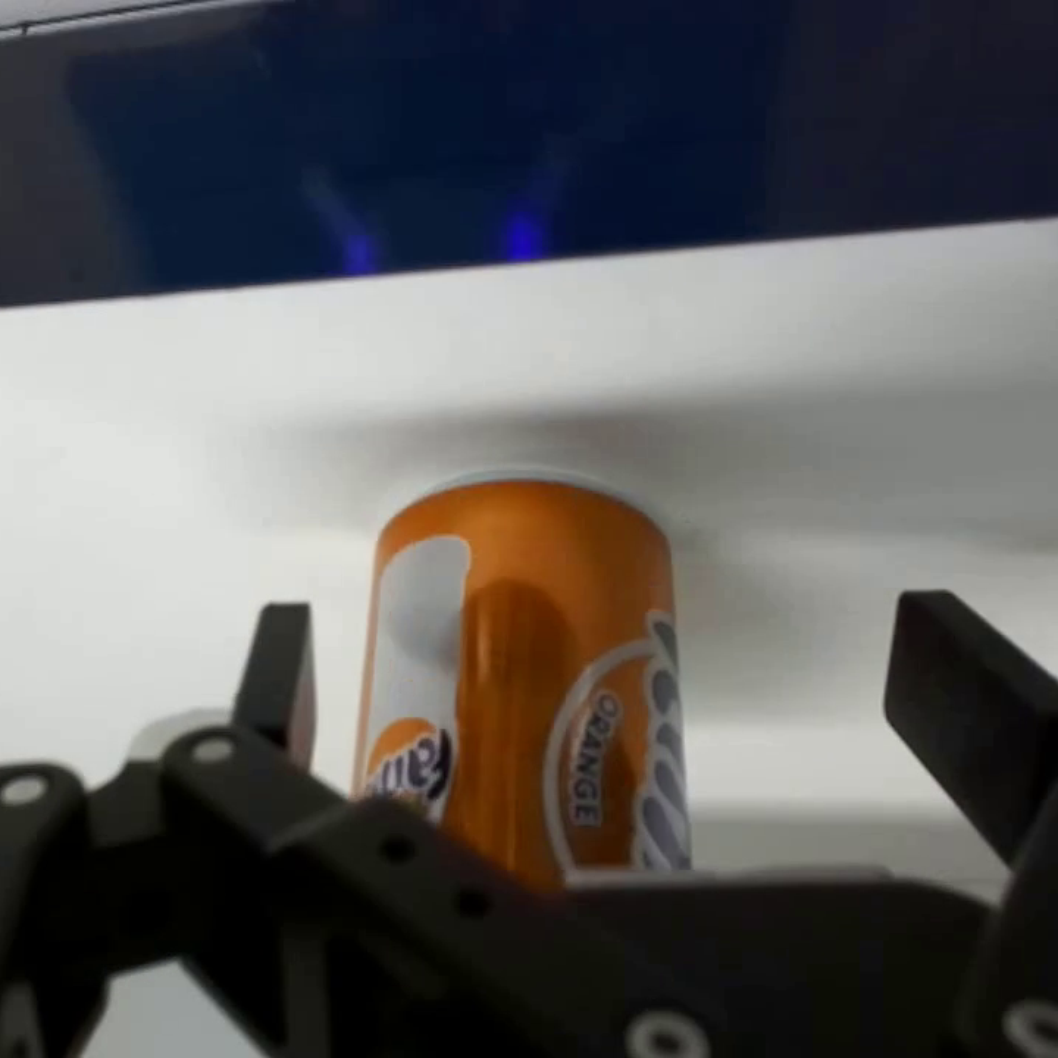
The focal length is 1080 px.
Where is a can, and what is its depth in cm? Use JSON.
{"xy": [516, 647], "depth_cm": 17.1}
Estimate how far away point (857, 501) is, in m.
0.192
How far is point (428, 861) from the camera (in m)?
0.091
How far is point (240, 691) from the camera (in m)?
0.131
